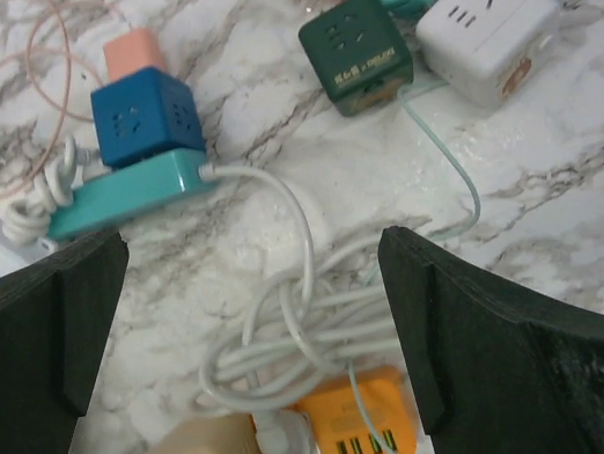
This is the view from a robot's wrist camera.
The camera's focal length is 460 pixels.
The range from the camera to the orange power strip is 292 millimetres.
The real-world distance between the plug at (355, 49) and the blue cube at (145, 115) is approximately 152 millimetres.
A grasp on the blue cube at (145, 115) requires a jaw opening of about 77 millimetres.
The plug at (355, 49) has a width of 56 millimetres.
